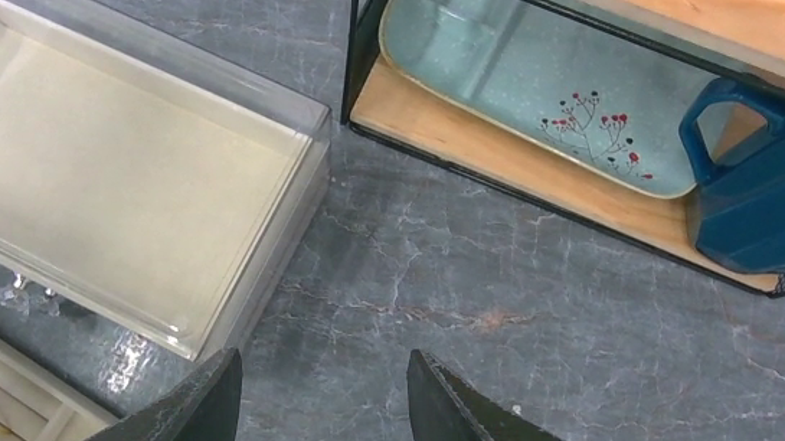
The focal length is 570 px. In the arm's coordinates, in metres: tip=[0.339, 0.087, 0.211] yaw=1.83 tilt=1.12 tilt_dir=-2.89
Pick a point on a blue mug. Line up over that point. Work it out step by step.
Blue mug: pixel (742, 202)
Spot straight below the gripper: (323, 402)
Offset right in the picture ≈ 0.216 m
Offset up in the picture ≈ 0.095 m
Picture right, in the arm's axes = (cos(yaw), sin(yaw)) = (cos(1.83), sin(1.83)) = (-0.256, 0.967)
Picture up, in the arm's axes = (-sin(yaw), cos(yaw)) = (-0.967, -0.256)
Move = offset right × picture right + offset up × picture up = 0.216 × (-0.256, 0.967) + 0.095 × (-0.967, -0.256) = (-0.147, 0.185) m
Goal = tip + move = (0.339, 0.087) + (-0.147, 0.185) = (0.192, 0.272) m
Distance to move = √((-0.147)² + 0.185²) = 0.236 m
Lined up to begin with (within 0.02 m)? 0.236 ≥ 0.02, so no
